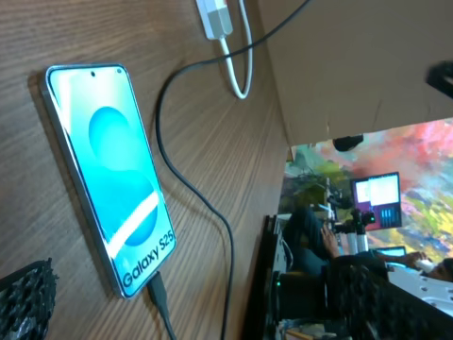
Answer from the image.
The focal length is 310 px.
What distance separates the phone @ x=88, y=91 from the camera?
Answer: 7.1 in
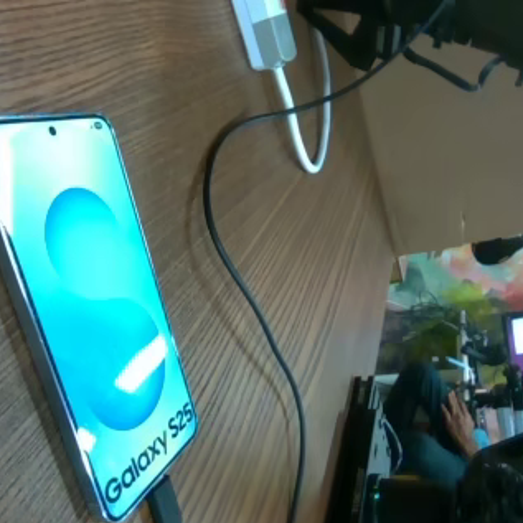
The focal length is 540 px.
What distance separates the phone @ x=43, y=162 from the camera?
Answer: 7.1 in
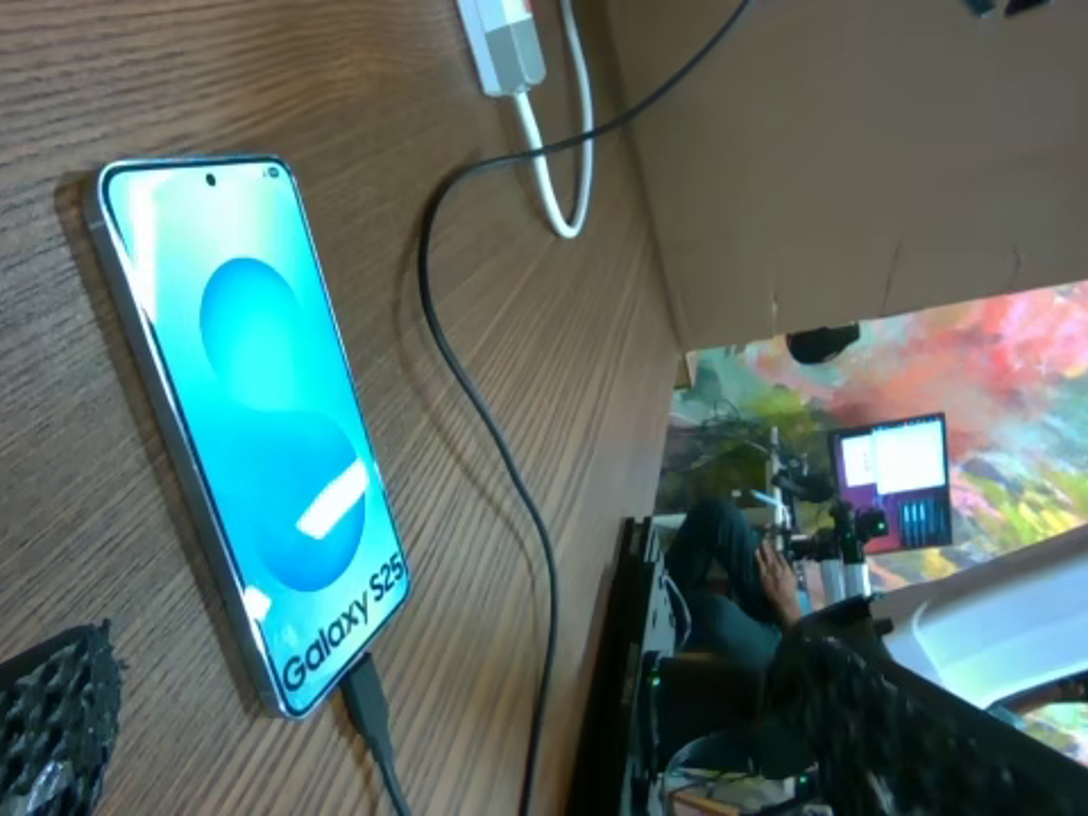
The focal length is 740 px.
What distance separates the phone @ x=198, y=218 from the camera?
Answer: 7.1 in
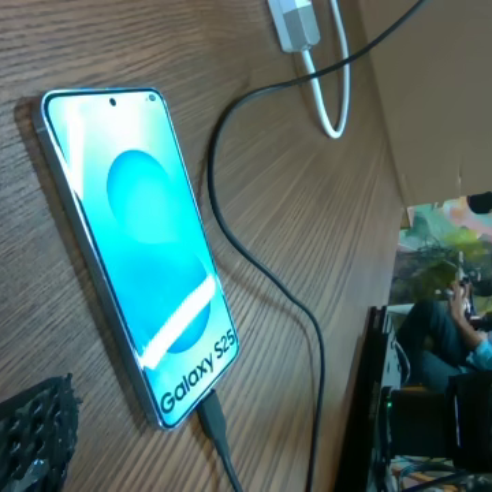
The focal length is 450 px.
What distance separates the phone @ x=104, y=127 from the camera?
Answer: 7.0 in
